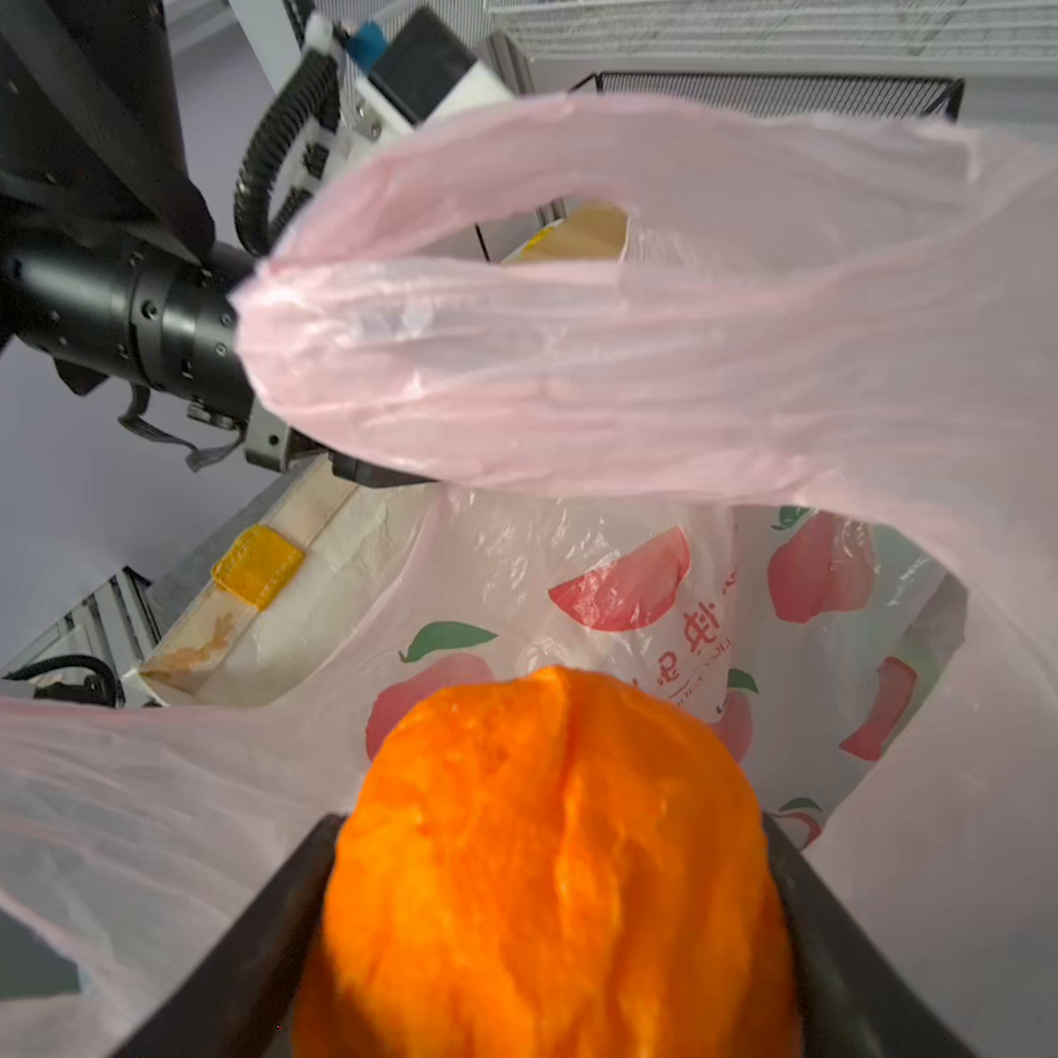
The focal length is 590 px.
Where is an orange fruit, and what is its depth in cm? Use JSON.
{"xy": [555, 905], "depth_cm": 6.0}
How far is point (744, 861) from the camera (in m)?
0.068
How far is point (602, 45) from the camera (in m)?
0.476
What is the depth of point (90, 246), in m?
0.201
